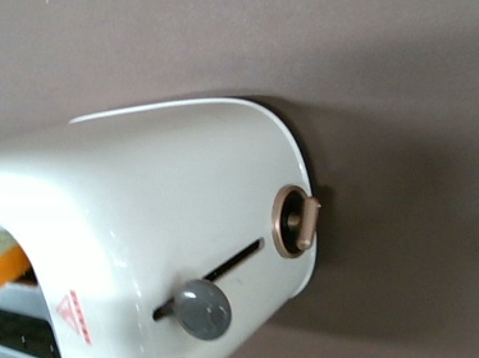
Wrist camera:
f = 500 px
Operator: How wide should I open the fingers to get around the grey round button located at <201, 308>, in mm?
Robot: 23 mm
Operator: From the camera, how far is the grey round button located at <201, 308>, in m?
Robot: 0.183 m
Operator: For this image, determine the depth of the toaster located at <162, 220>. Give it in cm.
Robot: 19.6 cm
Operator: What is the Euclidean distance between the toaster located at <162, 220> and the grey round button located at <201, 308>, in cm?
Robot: 3.9 cm
